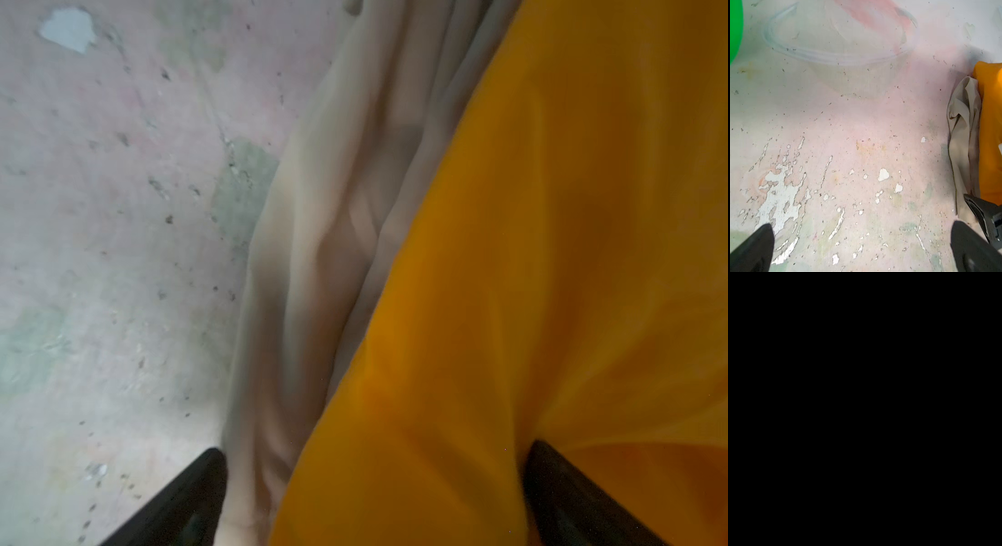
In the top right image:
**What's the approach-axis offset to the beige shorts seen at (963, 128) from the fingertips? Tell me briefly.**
Something like 24.4 cm.

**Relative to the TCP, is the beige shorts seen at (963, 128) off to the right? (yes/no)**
Yes

